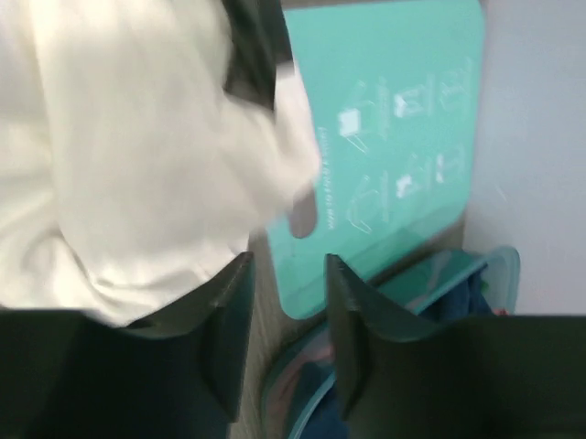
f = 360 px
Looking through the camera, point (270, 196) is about 25 centimeters away.
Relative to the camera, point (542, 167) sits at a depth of 38 centimeters.
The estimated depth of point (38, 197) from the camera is 18 centimeters.
